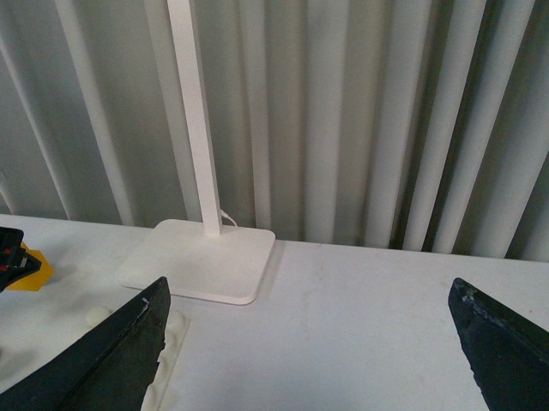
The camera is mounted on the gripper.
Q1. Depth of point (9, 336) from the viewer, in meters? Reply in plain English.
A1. From the lens, point (9, 336) is about 0.406 meters away.

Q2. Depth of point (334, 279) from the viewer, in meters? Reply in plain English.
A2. From the lens, point (334, 279) is about 0.491 meters away.

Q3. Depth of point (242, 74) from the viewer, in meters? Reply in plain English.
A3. From the lens, point (242, 74) is about 0.519 meters away.

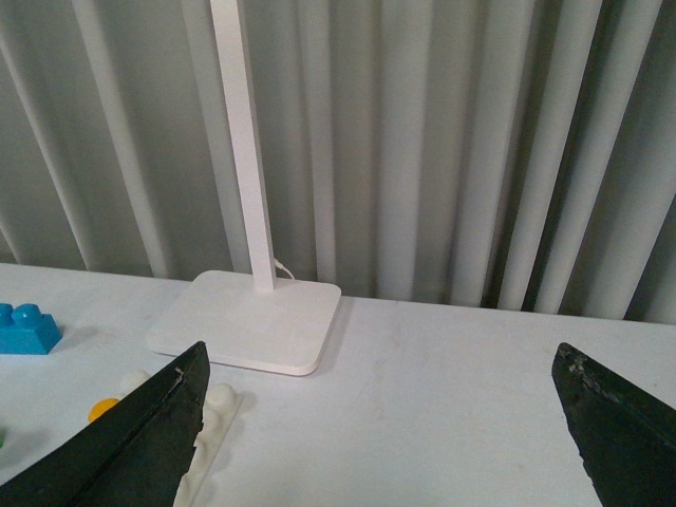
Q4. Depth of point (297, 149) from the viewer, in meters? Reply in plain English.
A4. From the lens, point (297, 149) is about 0.556 meters away.

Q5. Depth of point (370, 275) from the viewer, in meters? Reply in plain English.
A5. From the lens, point (370, 275) is about 0.626 meters away.

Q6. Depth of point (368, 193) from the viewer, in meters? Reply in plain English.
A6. From the lens, point (368, 193) is about 0.563 meters away.

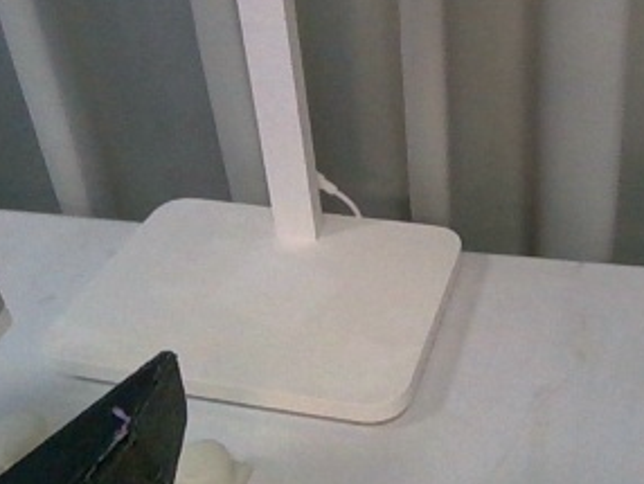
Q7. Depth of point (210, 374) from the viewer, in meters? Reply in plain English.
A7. From the lens, point (210, 374) is about 0.480 meters away.

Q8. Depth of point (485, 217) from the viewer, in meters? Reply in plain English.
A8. From the lens, point (485, 217) is about 0.625 meters away.

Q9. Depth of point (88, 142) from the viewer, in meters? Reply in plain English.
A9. From the lens, point (88, 142) is about 0.691 meters away.

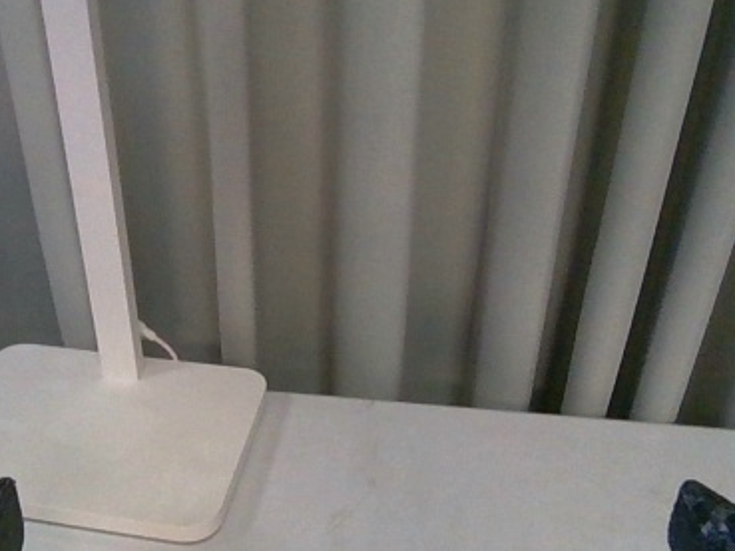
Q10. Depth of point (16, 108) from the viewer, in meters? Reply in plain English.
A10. From the lens, point (16, 108) is about 0.528 meters away.

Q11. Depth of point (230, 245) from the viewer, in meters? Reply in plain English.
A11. From the lens, point (230, 245) is about 0.556 meters away.

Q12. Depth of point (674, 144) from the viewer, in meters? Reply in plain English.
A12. From the lens, point (674, 144) is about 0.505 meters away.

